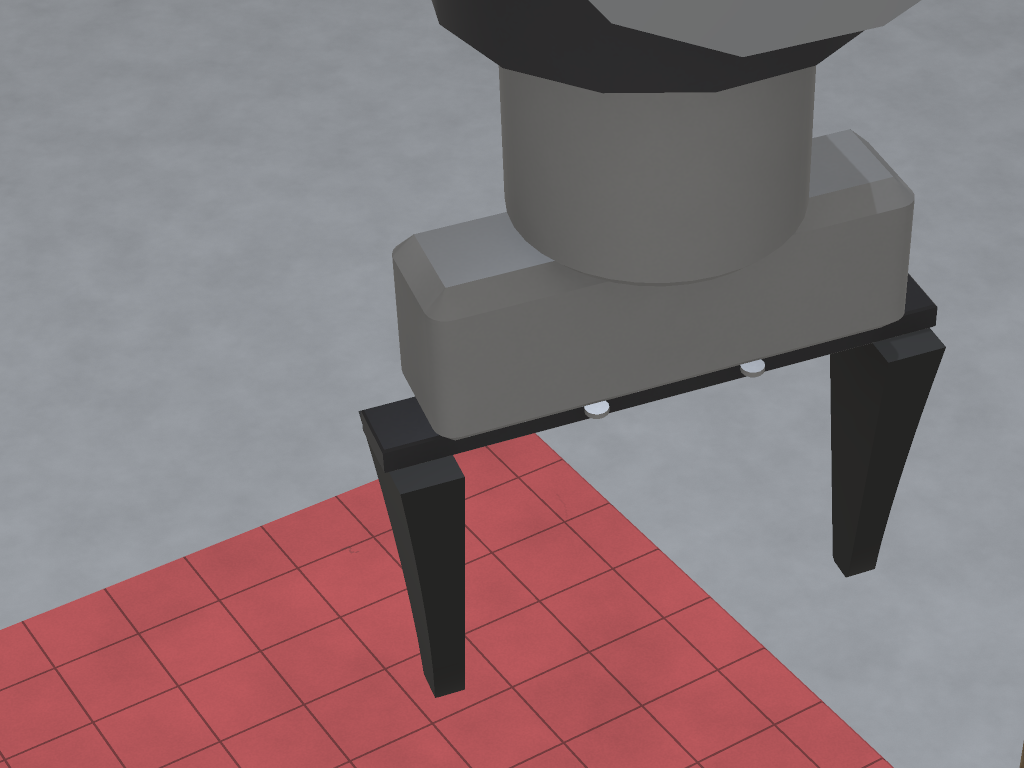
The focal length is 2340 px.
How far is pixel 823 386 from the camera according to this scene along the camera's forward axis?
86.36 inches

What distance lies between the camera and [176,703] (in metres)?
0.815

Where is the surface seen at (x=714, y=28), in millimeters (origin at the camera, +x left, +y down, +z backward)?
(-31, -54, -355)

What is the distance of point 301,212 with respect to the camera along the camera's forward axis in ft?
8.054

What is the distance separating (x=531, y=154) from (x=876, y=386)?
0.107 m

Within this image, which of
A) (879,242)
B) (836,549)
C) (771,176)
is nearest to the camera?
(771,176)

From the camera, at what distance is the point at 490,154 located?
2.544 meters

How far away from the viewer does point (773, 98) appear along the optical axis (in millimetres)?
411

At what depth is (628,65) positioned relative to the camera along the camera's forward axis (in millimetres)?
385

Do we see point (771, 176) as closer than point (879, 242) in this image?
Yes

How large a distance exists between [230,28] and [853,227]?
2402 mm

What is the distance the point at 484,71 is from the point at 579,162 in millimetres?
2302

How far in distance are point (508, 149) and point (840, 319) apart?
0.081 meters

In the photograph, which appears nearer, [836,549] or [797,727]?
[836,549]

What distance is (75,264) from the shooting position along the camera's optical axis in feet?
7.813

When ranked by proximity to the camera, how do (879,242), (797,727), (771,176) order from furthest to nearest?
(797,727) > (879,242) > (771,176)

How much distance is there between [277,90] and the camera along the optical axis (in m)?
2.666

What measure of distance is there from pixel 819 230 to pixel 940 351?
0.049 metres

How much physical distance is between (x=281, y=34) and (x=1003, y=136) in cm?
85.3

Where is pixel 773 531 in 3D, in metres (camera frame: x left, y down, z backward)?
(-0.227, 0.128, -2.025)

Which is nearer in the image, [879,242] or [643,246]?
[643,246]

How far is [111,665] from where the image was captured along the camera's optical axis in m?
0.831

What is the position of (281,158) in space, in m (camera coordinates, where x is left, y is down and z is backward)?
(0.251, -0.246, -2.544)
